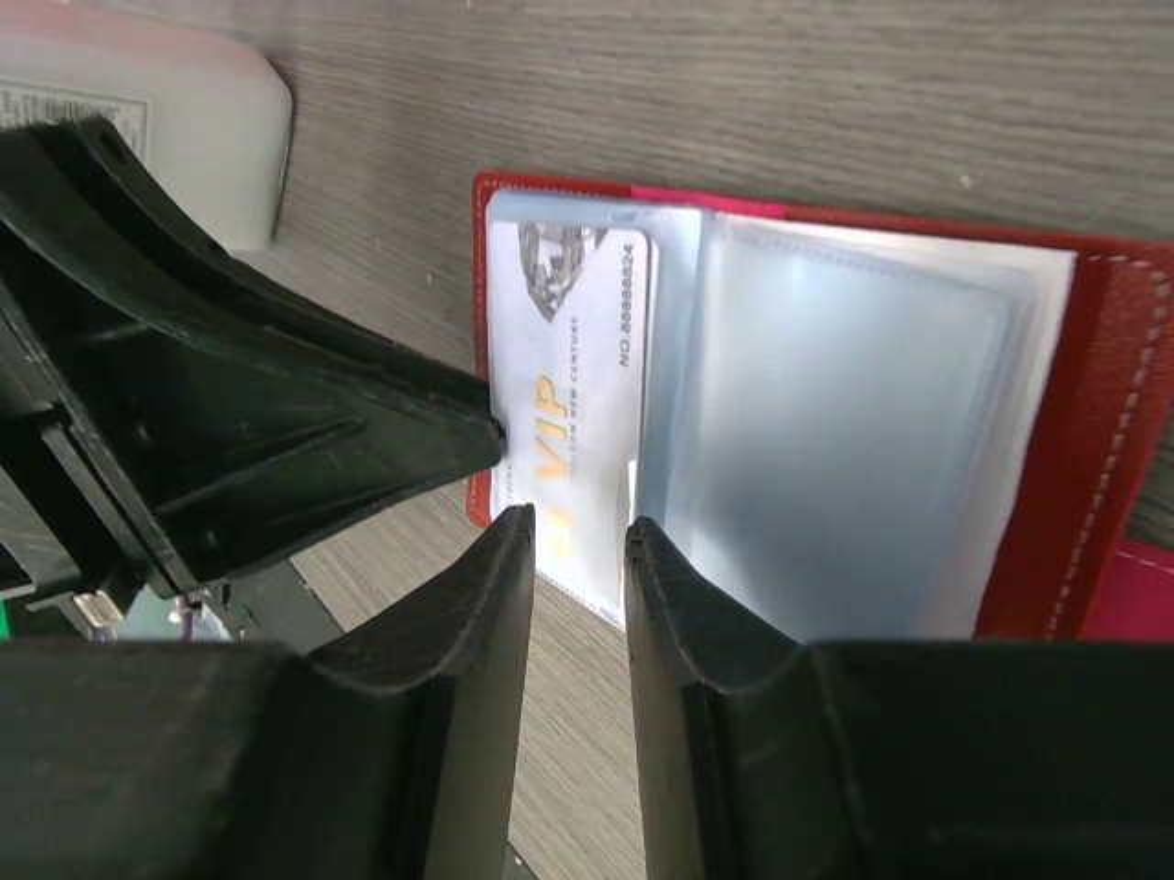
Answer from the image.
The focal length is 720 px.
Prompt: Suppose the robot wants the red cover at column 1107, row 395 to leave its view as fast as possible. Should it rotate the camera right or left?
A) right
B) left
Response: B) left

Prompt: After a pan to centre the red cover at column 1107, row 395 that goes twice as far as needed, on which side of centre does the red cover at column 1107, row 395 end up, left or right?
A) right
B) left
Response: B) left

